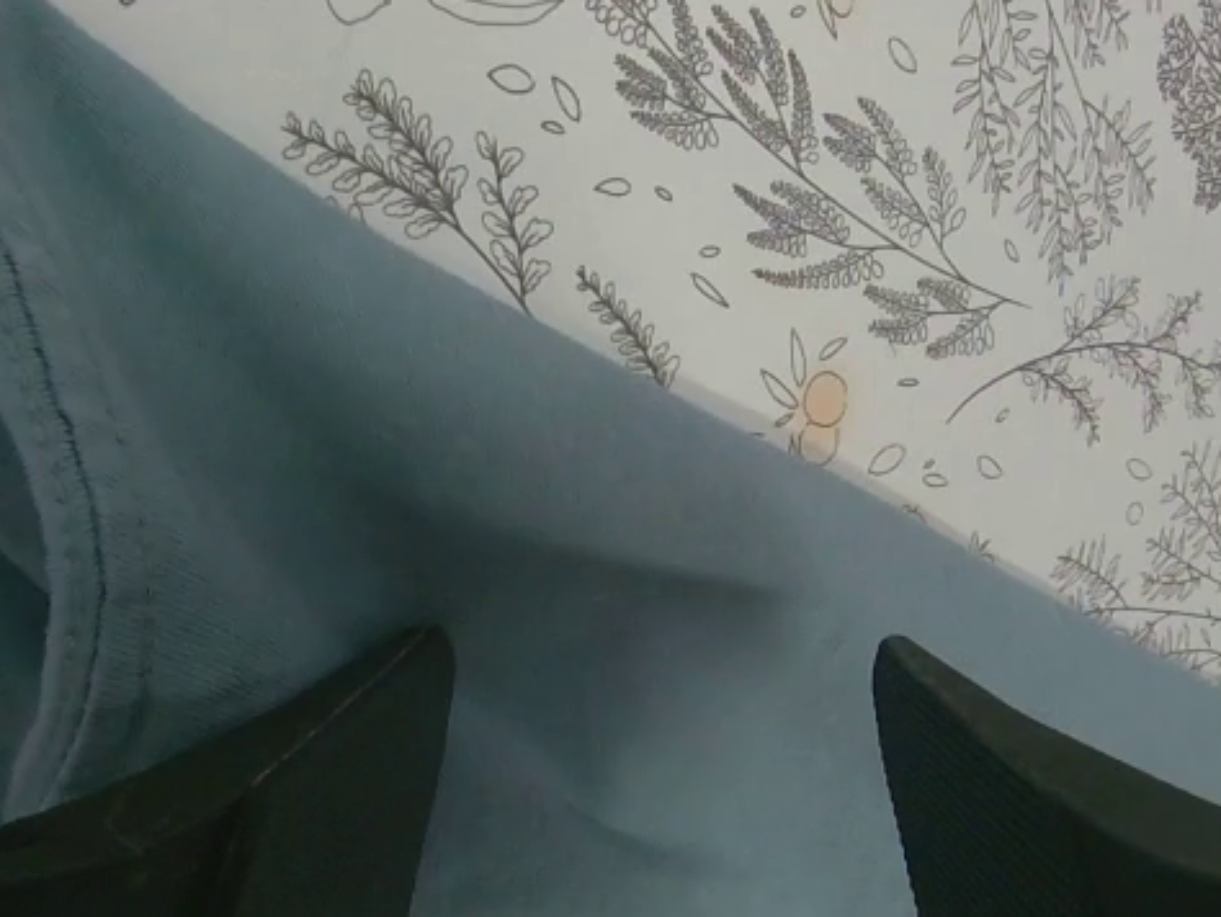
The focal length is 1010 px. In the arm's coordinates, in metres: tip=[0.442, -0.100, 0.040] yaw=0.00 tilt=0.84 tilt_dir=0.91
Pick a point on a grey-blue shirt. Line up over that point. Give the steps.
Grey-blue shirt: pixel (246, 418)
Spot straight below the gripper: (600, 625)
Offset right in the picture ≈ -0.051 m
Offset up in the picture ≈ 0.037 m
Picture right, in the arm's axes = (cos(yaw), sin(yaw)) = (cos(0.00), sin(0.00)) = (1.000, 0.000)
Picture up, in the arm's axes = (-sin(yaw), cos(yaw)) = (0.000, 1.000)
Move = offset right * picture right + offset up * picture up = -0.051 * (1.000, 0.000) + 0.037 * (0.000, 1.000) = (-0.051, 0.037) m
Goal = tip + move = (0.442, -0.100) + (-0.051, 0.037) = (0.391, -0.063) m
Distance to move = sqrt((-0.051)^2 + 0.037^2) = 0.063 m
Already lined up (within 0.02 m)? 0.063 >= 0.02, so no
